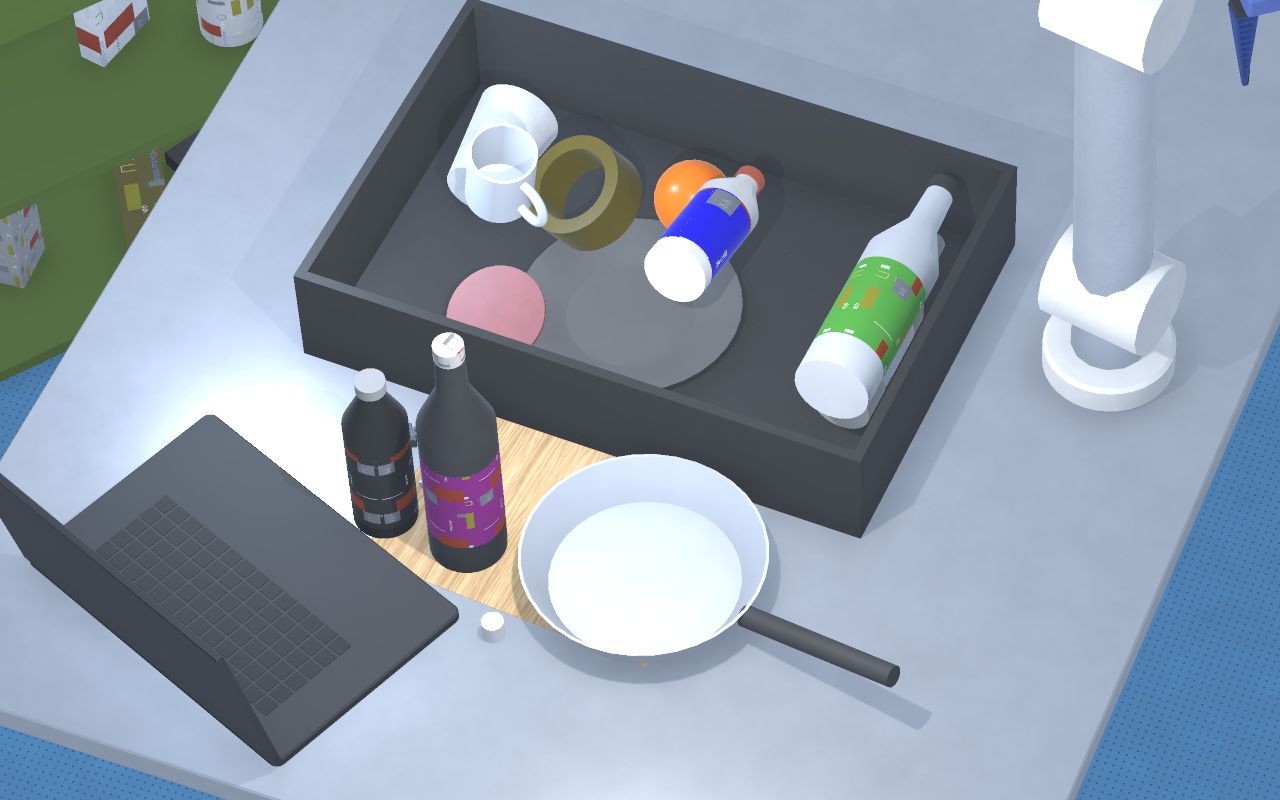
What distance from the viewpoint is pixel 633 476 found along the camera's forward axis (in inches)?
200.53

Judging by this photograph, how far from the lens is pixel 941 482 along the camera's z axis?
201.18 inches

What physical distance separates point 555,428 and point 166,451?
15.01 inches

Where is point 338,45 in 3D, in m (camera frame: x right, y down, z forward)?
(-0.314, -0.370, 5.497)

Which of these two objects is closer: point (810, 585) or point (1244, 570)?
point (810, 585)

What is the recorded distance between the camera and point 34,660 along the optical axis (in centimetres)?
501.8

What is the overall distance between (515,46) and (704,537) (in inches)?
24.05

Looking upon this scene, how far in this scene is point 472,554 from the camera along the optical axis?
5.041 meters

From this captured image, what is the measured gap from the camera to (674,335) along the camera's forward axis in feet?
17.152

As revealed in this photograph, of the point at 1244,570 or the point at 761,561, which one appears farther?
the point at 1244,570

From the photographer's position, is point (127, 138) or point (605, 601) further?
point (127, 138)

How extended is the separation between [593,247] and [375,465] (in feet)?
1.276

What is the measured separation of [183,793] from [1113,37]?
173.7 cm

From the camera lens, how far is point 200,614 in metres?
5.030

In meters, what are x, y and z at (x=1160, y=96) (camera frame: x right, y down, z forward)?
(0.534, -0.312, 5.409)

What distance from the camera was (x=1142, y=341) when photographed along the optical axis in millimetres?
5078

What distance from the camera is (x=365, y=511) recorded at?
16.619 ft

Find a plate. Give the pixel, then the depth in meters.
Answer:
(630, 312), 5.248 meters
